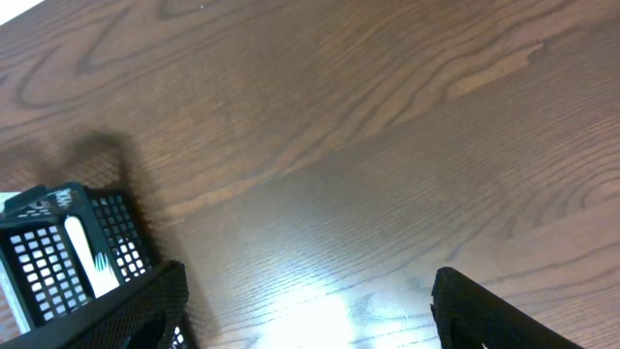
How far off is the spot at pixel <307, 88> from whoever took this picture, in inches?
Roughly 15.4 inches.
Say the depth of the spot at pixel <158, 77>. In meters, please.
0.411 meters from the camera.
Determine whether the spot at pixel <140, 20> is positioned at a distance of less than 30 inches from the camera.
Yep
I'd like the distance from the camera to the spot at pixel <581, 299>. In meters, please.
Close to 0.365 meters.
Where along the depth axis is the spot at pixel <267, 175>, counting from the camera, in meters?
Around 0.401 meters.
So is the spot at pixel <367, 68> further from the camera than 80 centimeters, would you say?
Nope
